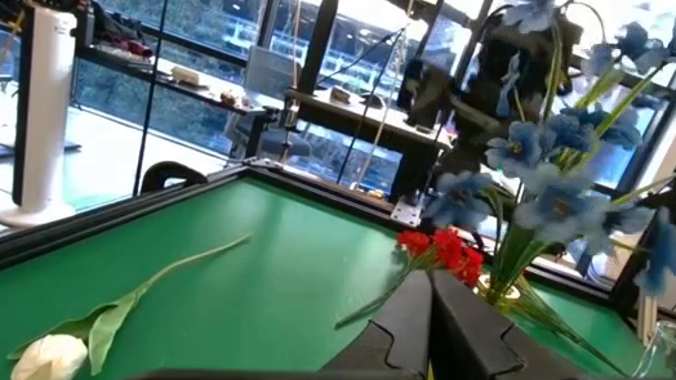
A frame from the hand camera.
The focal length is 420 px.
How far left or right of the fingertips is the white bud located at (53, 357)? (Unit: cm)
21.0 cm to the left or so.
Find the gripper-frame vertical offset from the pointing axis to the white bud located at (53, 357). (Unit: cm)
It's 11.0 cm down in the gripper's frame.
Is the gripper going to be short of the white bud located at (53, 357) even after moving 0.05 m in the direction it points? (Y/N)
Y
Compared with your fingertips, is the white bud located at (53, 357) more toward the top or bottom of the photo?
The white bud located at (53, 357) is nearer the bottom of the photo than the fingertips.
